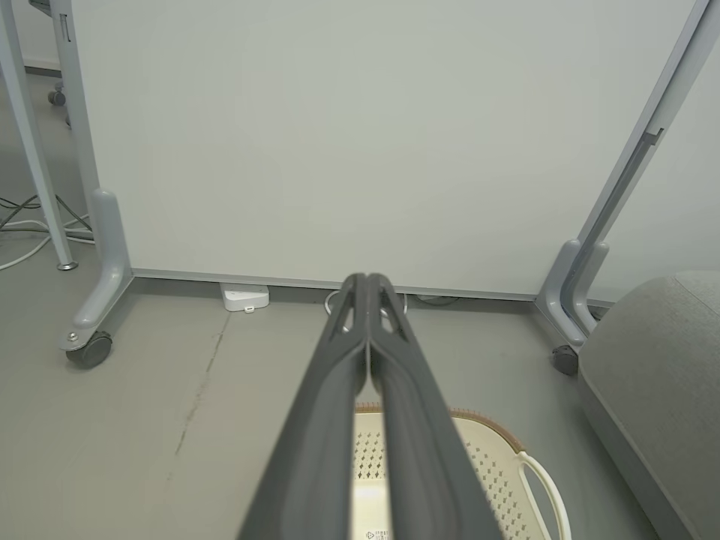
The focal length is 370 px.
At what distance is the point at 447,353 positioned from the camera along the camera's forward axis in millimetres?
788

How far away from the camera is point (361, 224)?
73.3cm

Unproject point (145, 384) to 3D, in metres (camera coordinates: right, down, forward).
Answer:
(-0.358, 0.191, 0.628)

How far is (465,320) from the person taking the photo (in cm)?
88.7

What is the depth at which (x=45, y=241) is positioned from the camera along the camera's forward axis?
0.90 m

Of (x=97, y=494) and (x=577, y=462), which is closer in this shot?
(x=97, y=494)

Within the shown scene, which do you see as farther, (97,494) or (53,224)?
(53,224)

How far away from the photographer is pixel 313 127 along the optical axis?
617mm

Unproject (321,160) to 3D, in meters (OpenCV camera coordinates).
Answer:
(-0.068, -0.196, 0.651)

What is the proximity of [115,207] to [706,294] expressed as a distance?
95.6 cm

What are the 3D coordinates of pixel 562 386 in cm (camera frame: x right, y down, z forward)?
(42.8, 24.7, 75.6)

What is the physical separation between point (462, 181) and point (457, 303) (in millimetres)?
362

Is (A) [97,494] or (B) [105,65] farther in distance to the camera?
(B) [105,65]

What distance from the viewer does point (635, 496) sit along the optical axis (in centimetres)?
57.0

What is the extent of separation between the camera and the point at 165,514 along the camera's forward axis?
47.7 centimetres

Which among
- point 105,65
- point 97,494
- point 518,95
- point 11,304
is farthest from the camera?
point 11,304

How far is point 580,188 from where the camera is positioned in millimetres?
728

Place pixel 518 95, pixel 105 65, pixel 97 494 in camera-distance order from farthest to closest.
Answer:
pixel 518 95, pixel 105 65, pixel 97 494

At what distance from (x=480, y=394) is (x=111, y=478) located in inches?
24.00

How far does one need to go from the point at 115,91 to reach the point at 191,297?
0.42m

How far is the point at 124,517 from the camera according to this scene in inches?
18.40

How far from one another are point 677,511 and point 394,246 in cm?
59.2

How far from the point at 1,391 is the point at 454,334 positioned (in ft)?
2.71
